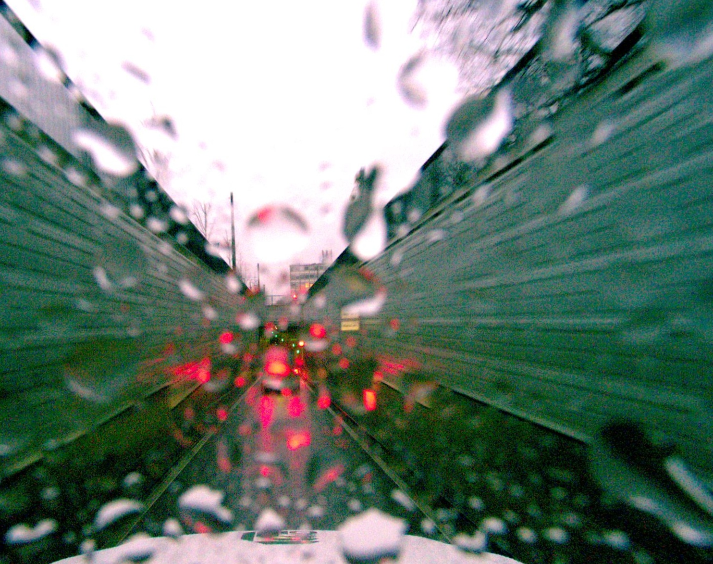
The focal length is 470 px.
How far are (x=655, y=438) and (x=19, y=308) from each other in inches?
195

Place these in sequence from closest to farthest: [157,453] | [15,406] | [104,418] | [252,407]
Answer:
1. [15,406]
2. [104,418]
3. [157,453]
4. [252,407]

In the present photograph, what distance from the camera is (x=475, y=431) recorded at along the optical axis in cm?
660

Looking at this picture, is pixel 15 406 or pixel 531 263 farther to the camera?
pixel 531 263

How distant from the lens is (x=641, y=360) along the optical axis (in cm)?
387

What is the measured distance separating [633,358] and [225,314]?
16228 mm

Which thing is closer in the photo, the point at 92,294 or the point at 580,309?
the point at 580,309

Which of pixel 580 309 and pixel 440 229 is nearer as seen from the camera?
pixel 580 309

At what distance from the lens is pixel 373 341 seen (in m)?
15.3

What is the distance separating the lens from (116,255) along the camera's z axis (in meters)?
5.90

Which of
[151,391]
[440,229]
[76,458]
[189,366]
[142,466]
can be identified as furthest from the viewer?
[189,366]

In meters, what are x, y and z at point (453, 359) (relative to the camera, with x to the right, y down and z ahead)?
(1.43, 1.23, 7.53)

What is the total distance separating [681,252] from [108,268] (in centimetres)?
562

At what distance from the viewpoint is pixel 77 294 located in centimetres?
455

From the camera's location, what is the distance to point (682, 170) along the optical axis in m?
3.66

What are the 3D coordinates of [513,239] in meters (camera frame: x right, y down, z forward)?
(1.68, -0.42, 5.80)

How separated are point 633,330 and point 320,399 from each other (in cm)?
1184

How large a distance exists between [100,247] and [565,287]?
16.8ft

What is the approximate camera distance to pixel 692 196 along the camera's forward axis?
11.6 ft

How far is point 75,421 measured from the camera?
423cm

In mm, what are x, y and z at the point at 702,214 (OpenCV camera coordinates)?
(2103, -371, 3471)

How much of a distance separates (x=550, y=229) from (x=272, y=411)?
604 inches

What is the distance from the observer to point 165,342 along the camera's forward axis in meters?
8.25
